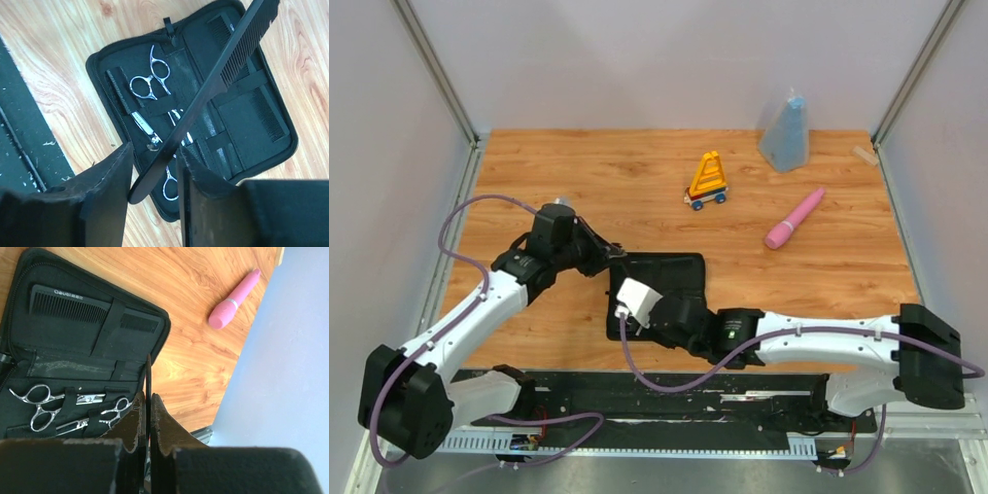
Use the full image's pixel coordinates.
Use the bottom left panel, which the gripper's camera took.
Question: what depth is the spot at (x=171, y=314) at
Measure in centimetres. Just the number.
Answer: 38.8

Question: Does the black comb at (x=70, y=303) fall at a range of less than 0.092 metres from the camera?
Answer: No.

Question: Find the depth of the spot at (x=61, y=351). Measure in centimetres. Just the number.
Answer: 23.7

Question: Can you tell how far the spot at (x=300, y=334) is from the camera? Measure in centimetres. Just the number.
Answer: 70.8

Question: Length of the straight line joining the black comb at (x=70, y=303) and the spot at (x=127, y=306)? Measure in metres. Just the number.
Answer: 0.075

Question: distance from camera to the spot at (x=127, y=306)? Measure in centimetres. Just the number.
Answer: 27.4

